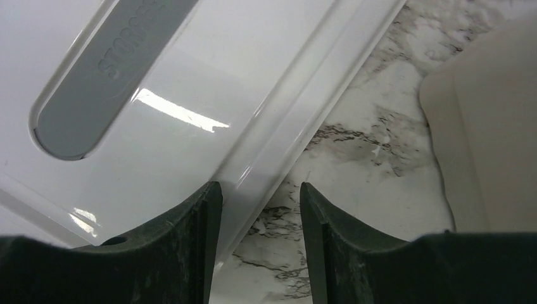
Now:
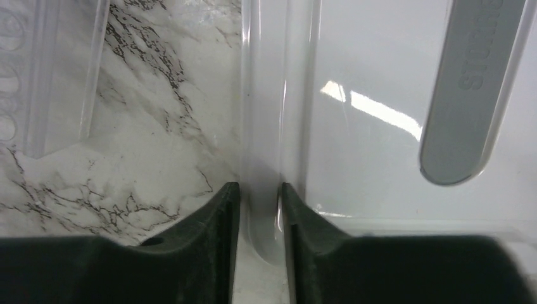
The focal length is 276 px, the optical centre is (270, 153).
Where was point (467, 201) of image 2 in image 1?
out of view
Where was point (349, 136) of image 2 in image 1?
out of view
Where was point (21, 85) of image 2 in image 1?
out of view
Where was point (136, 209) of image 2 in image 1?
out of view
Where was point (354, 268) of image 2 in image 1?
on the gripper
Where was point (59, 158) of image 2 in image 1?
out of view
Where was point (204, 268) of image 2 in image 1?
on the gripper
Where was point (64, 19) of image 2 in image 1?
out of view
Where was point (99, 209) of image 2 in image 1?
out of view
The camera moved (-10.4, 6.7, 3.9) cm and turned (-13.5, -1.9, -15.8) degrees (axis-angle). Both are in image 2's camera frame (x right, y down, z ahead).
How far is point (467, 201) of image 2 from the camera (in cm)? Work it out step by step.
In image 1: out of view, so can't triangulate
Estimated depth ≈ 16.1 cm
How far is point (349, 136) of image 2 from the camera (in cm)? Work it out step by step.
In image 1: out of view, so can't triangulate
Estimated depth ≈ 14.9 cm
